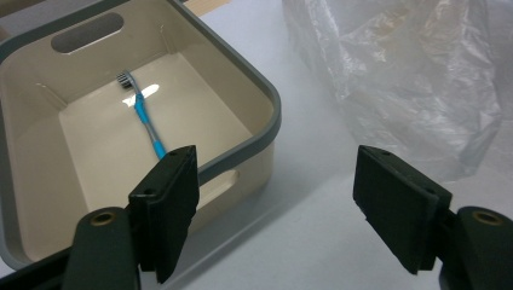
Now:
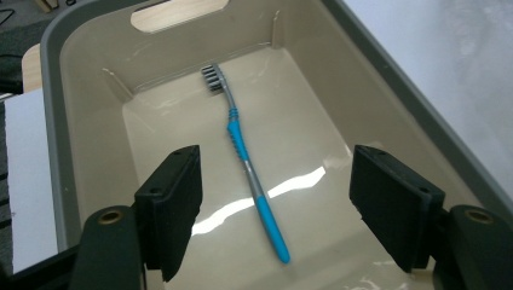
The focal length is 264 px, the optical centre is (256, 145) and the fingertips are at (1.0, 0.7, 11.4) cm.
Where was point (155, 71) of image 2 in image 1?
[81, 84]
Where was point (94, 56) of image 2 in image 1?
[28, 74]
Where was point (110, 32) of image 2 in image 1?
[38, 55]
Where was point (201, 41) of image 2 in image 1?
[112, 56]
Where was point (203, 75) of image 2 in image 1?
[118, 80]
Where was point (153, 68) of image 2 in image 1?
[79, 81]
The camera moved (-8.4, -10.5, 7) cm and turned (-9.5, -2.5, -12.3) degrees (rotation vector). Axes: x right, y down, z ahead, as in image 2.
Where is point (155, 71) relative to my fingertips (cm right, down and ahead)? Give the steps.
Match in image 1: (81, 84)
Lens distortion: small
Corrected for the turn = (81, 84) rotated by (9.5, 2.5, 12.3) degrees = (109, 1)
Shift in y = 1 - 71 = -70 px
Pixels from centre = 1 - 145 = -144 px
Depth = (focal length * move down - pixels from centre * move ahead) / shift = (264 * (-10.5) - (-144) * 7) / (-70) = (-2772 - (-1008)) / (-70) = -1764 / (-70) = 25.2 cm
Right of the camera = (x - centre x) * depth / focal length = (155 - 256) * 25.2 / 264 = -9.6 cm
Down from the camera = (y - centre y) * depth / focal length = (71 - 145) * 25.2 / 264 = -7.1 cm
From the fingertips = (right, down, depth) - fingertips = (-9.6, -7.1, 25.2) - (1.0, 0.7, 11.4) = (-10.6, -7.8, 13.8) cm
Between the fingers? no
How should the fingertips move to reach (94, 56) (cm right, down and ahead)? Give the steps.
Match in image 1: (28, 74)
Lens distortion: small
Corrected for the turn = (28, 74) rotated by (9.5, 2.5, 12.3) degrees = (57, -21)
Shift in y = -21 - 56 = -77 px
Pixels from centre = -21 - 145 = -166 px
Depth = (focal length * move down - pixels from centre * move ahead) / shift = (264 * (-10.5) - (-166) * 7) / (-77) = (-2772 - (-1162)) / (-77) = -1610 / (-77) = 20.9 cm
Right of the camera ~ -12.9 cm
Down from the camera ~ -7.2 cm
From the fingertips = (right, down, depth) - fingertips = (-12.9, -7.2, 20.9) - (1.0, 0.7, 11.4) = (-13.9, -7.9, 9.5) cm
Between the fingers? no
